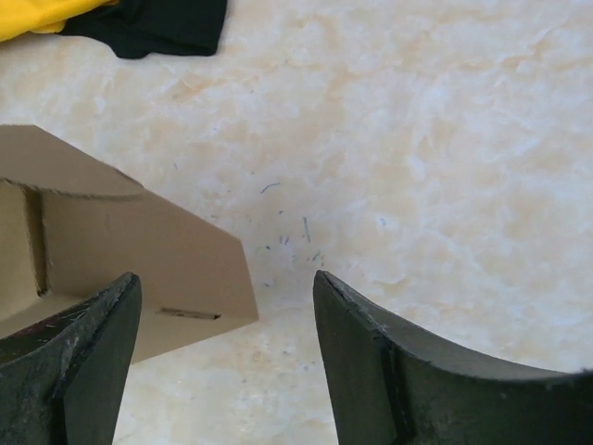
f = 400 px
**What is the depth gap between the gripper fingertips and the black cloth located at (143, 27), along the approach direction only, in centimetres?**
approximately 39 cm

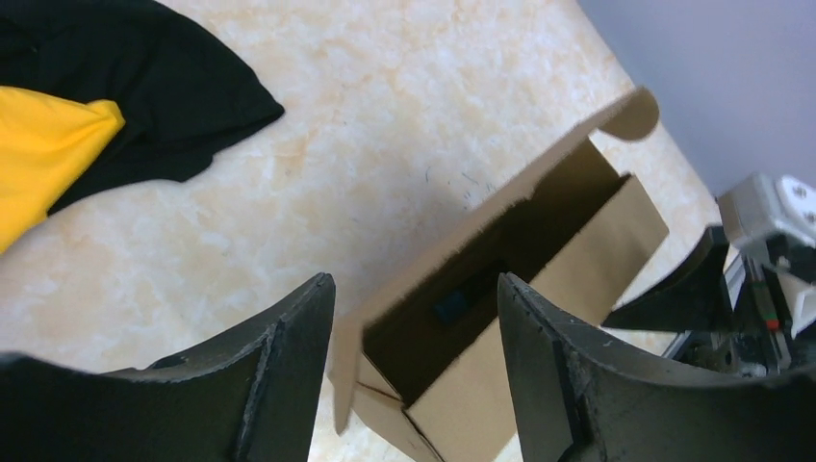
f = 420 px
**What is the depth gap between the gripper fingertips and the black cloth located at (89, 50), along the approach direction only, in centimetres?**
approximately 27 cm

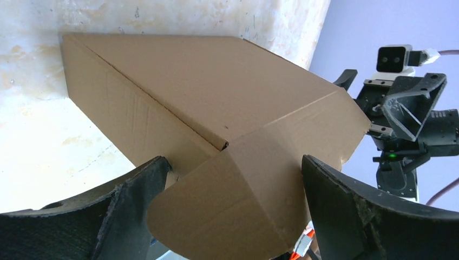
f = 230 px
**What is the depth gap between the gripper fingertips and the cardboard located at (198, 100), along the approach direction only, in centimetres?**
approximately 3 cm

